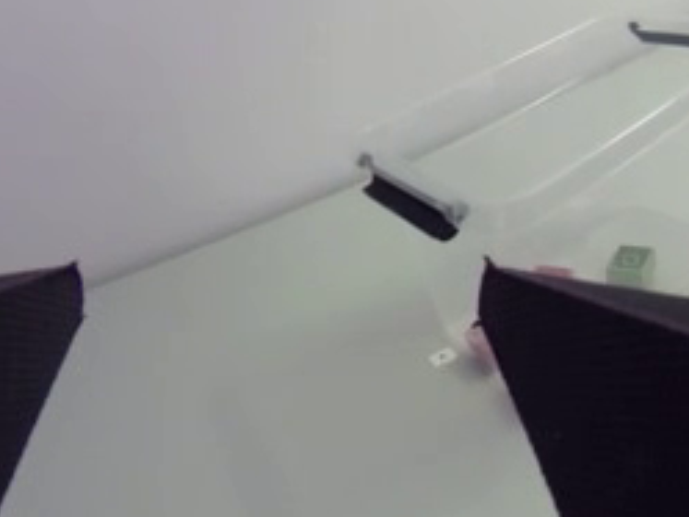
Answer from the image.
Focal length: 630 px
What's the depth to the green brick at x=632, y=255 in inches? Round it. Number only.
15
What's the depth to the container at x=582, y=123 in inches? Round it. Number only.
19
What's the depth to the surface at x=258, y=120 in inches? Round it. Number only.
29
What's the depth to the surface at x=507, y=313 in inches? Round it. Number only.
4
